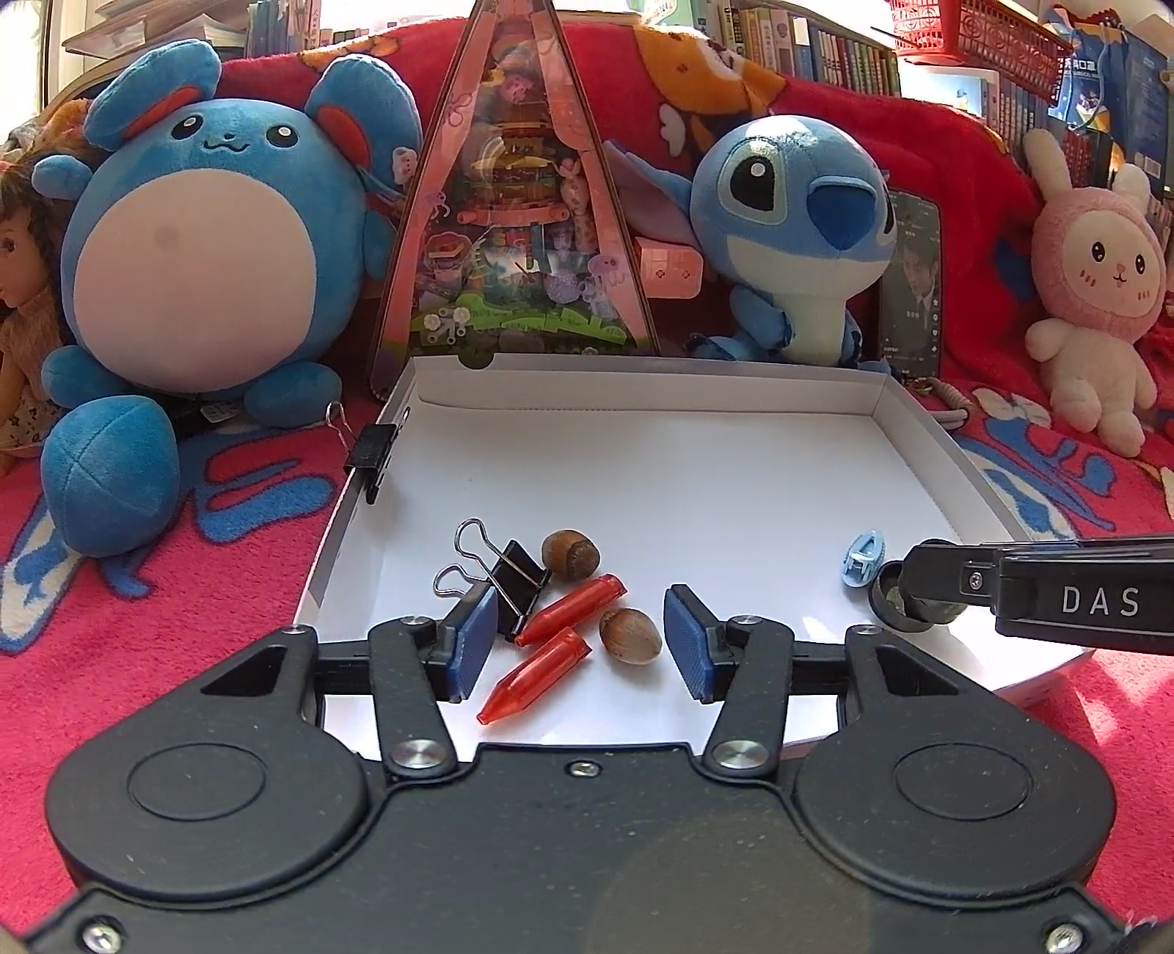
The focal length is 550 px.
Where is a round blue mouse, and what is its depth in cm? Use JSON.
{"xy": [199, 272], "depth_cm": 21.3}
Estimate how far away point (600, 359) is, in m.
0.302
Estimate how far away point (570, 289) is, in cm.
30.2
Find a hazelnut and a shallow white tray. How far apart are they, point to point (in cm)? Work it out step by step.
Hazelnut: at (629, 635), depth ≈ 17.4 cm
Shallow white tray: at (940, 456), depth ≈ 26.2 cm
Offset in the image plane ≈ 19.5 cm
Depth offset = 26.2 - 17.4 = 8.8 cm
Total distance = sqrt(offset in the image plane^2 + depth offset^2) = sqrt(19.5^2 + 8.8^2) = 21.4 cm
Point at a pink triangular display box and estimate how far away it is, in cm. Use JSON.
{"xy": [514, 243], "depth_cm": 29.1}
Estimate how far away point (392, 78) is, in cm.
23.8
